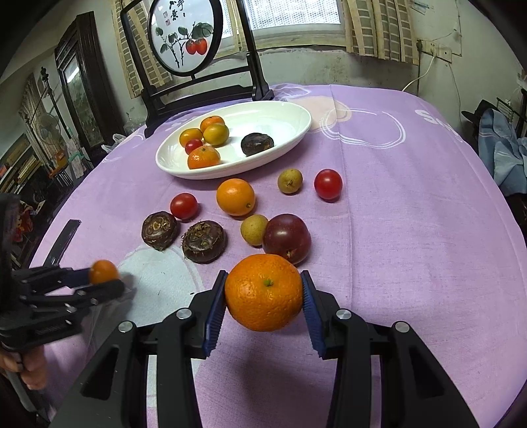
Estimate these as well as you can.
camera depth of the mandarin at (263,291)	9.4cm
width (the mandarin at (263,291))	4.0cm
